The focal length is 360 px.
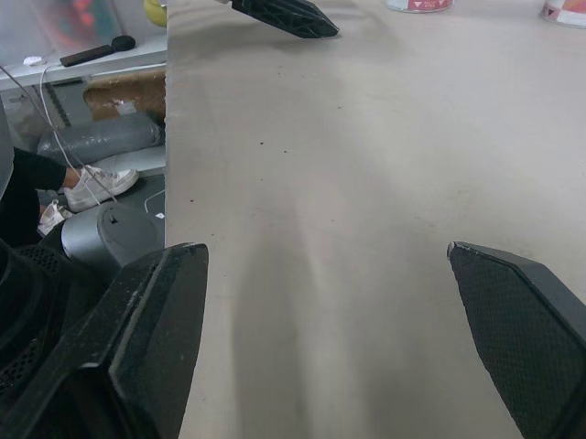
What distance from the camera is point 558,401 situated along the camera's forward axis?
0.061m

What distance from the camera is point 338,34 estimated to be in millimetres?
300

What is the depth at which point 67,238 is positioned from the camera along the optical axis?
1.122 feet

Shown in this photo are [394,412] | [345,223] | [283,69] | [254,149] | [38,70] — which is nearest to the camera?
[394,412]

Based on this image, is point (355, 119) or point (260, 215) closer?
point (260, 215)

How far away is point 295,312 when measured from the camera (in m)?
0.111

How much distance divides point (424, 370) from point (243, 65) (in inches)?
9.10

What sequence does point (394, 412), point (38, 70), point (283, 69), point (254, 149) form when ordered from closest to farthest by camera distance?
point (394, 412) → point (254, 149) → point (283, 69) → point (38, 70)

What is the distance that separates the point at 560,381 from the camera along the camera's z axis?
0.061 m

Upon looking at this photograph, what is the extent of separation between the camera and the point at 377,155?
172 millimetres

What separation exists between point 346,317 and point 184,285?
56mm

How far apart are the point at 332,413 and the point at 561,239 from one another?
4.24 inches

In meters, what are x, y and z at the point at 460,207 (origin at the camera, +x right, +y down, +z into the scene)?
(0.067, -0.005, 0.143)

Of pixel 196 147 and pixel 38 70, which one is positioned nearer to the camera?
pixel 196 147

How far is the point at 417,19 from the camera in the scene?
1.059ft

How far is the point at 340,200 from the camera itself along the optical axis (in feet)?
0.488

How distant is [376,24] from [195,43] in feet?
0.526

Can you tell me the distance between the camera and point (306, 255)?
0.414 feet

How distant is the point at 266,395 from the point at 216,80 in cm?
21.0

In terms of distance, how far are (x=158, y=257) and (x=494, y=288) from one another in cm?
7.4

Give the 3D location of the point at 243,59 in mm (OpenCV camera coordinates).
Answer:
(-38, -118, 261)

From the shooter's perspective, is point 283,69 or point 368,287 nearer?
point 368,287

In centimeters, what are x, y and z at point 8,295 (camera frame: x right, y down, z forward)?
(-20.0, 5.3, 24.7)
